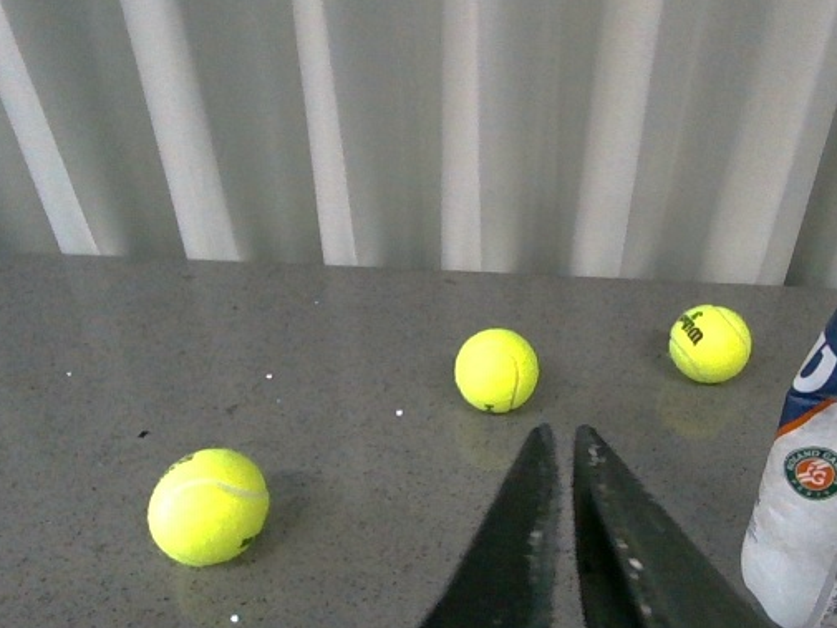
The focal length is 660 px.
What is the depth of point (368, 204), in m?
0.71
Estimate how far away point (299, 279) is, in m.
0.72
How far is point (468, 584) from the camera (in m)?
0.07
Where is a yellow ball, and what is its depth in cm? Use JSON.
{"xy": [209, 502], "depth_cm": 38.4}
